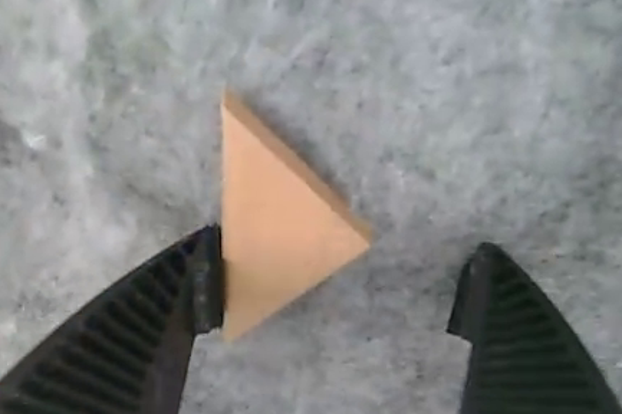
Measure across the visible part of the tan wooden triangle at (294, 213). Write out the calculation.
True span ~ 2.2 cm
Endpoints: (221, 215), (352, 213)
Span in the image = sqrt((352 - 221)**2 + (215 - 213)**2) = 131 px
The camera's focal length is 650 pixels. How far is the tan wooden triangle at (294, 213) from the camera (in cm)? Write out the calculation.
Distance from the camera = focal length * true span / span in the image = 650 * 2.2 / 131 = 10.9 cm
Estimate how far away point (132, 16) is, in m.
0.100
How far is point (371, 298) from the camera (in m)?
0.125
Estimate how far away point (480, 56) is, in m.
0.103
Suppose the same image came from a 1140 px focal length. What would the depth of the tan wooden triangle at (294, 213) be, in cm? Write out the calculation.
Distance from the camera = focal length * true span / span in the image = 1140 * 2.2 / 131 = 19.1 cm
